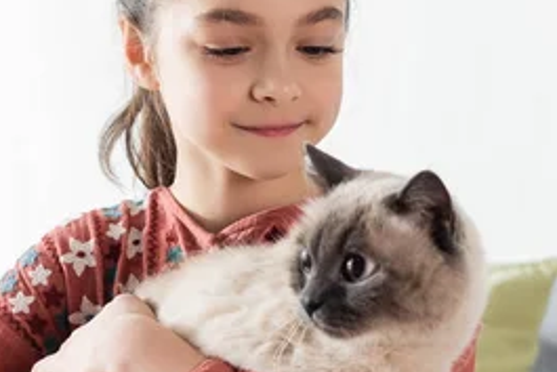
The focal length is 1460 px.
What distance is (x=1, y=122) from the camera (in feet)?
13.0

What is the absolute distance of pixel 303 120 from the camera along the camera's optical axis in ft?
4.73

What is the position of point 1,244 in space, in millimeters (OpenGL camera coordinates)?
(-743, -159, -3955)

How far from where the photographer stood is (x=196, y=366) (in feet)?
4.06

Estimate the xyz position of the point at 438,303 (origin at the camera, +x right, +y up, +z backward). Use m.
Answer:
(0.14, -0.10, -1.25)

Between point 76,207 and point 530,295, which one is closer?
point 530,295

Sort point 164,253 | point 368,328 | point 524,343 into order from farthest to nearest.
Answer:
point 524,343
point 164,253
point 368,328

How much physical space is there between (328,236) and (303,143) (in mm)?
207

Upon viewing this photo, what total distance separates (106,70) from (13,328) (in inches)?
96.0

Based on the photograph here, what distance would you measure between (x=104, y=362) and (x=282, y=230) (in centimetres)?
27

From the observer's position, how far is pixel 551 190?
11.2 ft

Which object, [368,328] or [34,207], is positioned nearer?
[368,328]

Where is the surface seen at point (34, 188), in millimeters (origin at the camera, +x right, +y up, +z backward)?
(-645, -6, -3906)

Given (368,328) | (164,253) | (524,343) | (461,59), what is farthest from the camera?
(461,59)

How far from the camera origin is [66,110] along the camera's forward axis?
3887 millimetres

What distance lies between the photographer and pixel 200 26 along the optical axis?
140 centimetres

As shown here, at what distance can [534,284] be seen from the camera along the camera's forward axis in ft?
9.81

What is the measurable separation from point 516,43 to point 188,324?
7.48 feet

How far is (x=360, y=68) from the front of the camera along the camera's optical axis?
141 inches

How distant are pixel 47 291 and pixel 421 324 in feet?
1.35

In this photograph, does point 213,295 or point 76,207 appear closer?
point 213,295

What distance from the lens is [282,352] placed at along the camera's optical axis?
1228 mm

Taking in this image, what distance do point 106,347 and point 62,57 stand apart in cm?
271
